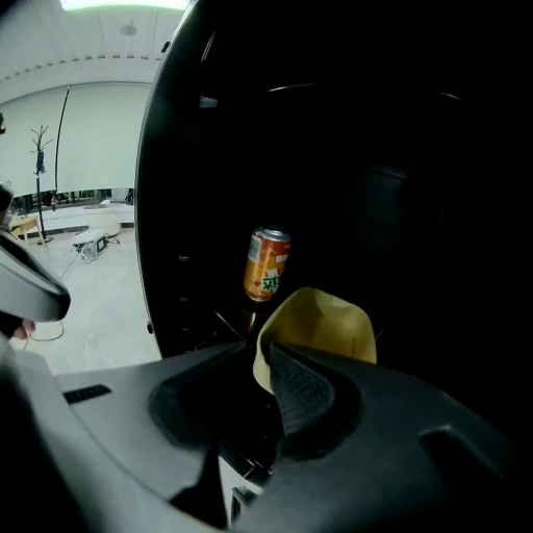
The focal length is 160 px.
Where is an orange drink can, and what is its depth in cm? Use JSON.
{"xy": [268, 265], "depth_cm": 22.2}
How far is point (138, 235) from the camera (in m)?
0.158
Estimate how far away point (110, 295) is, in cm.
87.7
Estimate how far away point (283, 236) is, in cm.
21.5
